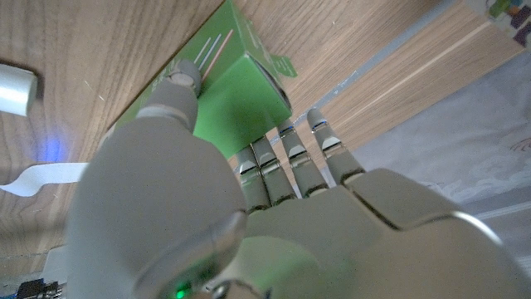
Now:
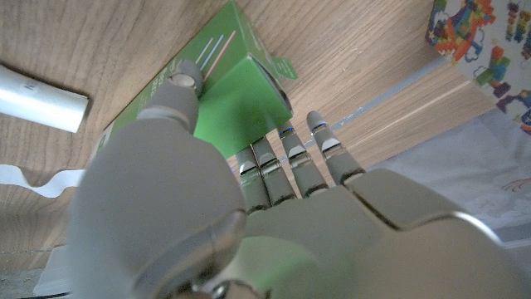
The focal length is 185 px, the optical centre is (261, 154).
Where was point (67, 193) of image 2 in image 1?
[47, 192]
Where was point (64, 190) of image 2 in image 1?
[41, 188]
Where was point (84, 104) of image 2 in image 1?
[29, 80]
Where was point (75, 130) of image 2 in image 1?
[25, 113]
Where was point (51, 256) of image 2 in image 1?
[48, 258]
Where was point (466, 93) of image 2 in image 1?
[472, 46]
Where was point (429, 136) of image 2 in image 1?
[431, 102]
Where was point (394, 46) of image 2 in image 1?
out of view
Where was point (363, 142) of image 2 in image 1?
[361, 113]
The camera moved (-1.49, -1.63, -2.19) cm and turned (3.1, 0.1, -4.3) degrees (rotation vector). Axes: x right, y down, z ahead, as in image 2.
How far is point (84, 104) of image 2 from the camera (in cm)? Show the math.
In image 1: (29, 80)
Lens distortion: small, but non-square pixels can throw off triangulation
Depth ≈ 16.7 cm
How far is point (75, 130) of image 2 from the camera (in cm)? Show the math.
In image 1: (25, 113)
Lens distortion: small
Without the rotation = (25, 113) rotated by (-3.1, -0.1, 4.3) degrees = (31, 106)
Parallax in x = 31 - 75 = -44 px
Pixels from centre = 31 - 261 = -230 px
Depth = (focal length * move right - pixels from centre * move ahead) / parallax = (185 * (-1.49) - (-230) * (-2.19)) / (-44) = (-275.65 - 503.7) / (-44) = -779.35 / (-44) = 17.7 cm
